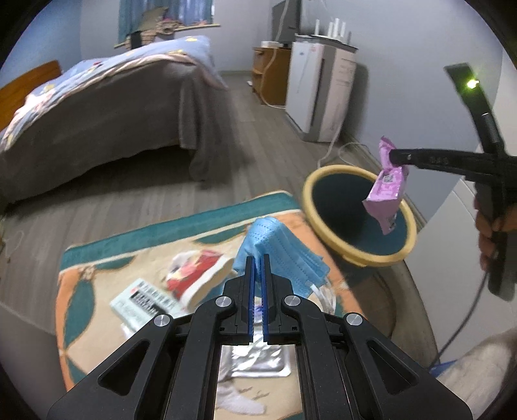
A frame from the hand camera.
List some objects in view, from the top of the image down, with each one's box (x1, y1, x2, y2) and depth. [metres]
1. white air purifier: [286, 37, 357, 142]; 0.746 m
2. wooden cabinet: [252, 47, 291, 105]; 1.212 m
3. trash bin: [302, 165, 417, 283]; 0.472 m

